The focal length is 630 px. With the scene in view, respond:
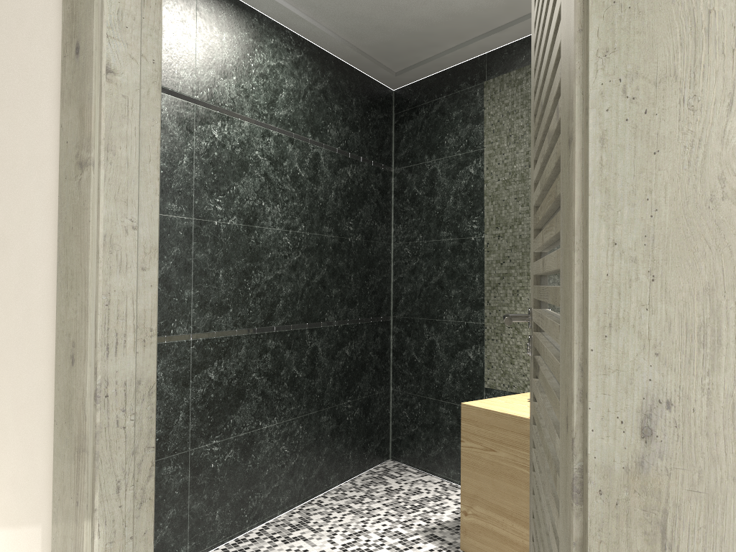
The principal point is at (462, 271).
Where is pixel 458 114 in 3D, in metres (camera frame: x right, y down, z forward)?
(-0.02, -1.05, 4.20)

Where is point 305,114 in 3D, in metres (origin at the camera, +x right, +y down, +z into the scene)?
(-0.95, -0.94, 3.79)

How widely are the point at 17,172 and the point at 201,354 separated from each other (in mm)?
1571

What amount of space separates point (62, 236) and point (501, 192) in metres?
2.71

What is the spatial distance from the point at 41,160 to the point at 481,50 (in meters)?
2.91

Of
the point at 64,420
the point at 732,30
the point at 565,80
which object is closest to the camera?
the point at 732,30

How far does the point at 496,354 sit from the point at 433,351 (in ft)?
2.11

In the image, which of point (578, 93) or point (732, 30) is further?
point (578, 93)

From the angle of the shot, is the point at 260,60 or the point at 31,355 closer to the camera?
the point at 31,355

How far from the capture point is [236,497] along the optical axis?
128 inches

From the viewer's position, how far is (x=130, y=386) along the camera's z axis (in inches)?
56.5

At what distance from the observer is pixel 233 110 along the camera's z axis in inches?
128

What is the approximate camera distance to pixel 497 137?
154 inches

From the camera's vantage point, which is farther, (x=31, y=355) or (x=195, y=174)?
(x=195, y=174)

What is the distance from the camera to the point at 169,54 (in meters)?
2.87

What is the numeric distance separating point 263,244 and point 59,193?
6.51 ft

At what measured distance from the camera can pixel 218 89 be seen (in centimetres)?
314

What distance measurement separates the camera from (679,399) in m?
0.70

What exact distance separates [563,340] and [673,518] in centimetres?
37

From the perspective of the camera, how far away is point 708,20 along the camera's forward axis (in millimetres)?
688

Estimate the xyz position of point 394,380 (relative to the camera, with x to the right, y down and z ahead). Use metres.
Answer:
(-0.51, 0.82, 4.72)

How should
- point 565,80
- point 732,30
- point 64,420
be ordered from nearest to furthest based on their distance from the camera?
point 732,30 → point 565,80 → point 64,420

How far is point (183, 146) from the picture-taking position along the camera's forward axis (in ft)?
9.64
